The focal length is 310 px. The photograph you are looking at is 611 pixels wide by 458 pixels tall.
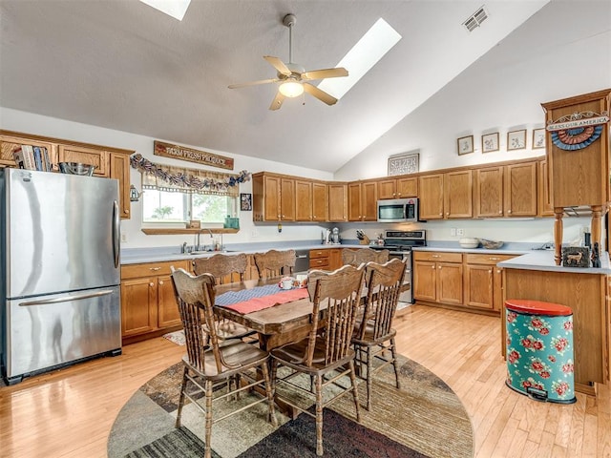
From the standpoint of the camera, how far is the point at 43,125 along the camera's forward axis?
11.1ft

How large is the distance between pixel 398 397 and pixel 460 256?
294 cm

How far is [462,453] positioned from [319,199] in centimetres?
492

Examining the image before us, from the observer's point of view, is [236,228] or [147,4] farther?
[236,228]

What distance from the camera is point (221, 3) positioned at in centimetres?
279

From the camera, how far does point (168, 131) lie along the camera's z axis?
13.7 ft

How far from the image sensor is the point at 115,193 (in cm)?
320

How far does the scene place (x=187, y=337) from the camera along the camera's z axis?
1863mm

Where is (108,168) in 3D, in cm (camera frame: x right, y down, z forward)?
(-226, -69, 352)

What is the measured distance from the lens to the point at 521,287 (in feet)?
8.82

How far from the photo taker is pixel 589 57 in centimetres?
401

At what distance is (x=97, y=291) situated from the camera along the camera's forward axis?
305 cm

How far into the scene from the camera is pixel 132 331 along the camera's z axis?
3428 mm

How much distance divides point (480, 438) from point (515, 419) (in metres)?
0.38

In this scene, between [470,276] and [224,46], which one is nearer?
[224,46]

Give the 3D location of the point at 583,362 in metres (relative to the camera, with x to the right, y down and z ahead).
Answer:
(2.18, 1.04, 2.40)

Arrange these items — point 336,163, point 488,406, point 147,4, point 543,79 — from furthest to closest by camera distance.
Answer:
1. point 336,163
2. point 543,79
3. point 147,4
4. point 488,406

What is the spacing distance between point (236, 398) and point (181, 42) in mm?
3287

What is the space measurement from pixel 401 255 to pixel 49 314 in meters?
4.55

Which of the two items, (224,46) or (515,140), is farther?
(515,140)

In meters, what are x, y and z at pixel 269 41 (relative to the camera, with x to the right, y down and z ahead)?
(-0.39, -2.05, 3.35)

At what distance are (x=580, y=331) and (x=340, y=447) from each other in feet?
6.96

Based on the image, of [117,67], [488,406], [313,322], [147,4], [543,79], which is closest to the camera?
[313,322]
